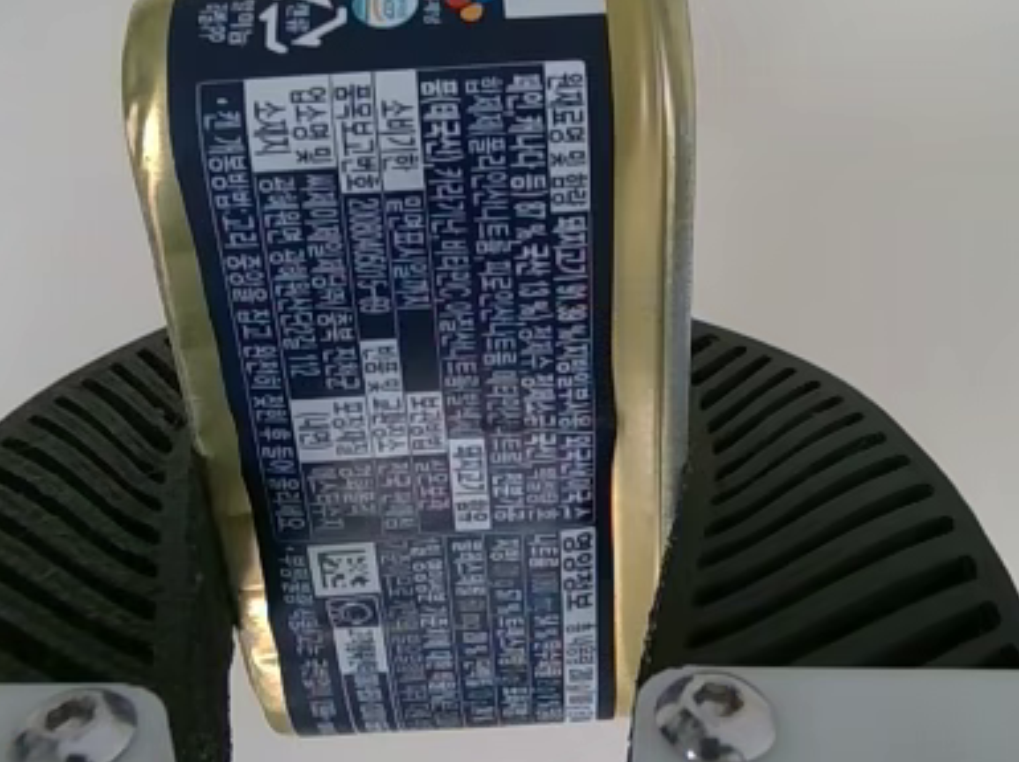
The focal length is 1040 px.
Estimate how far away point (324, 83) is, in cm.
8.5
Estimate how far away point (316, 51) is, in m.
0.085
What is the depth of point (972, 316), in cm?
24.9
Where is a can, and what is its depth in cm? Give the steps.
Pixel: (414, 154)
Endpoints: (176, 359), (690, 306)
Size in the image = √((690 - 176)² + (359 - 306)²) = 517 px
Physical size ≈ 4.7 cm
Distance = focal length × physical size / size in the image = 1040 × 4.7 / 517 = 9.5 cm
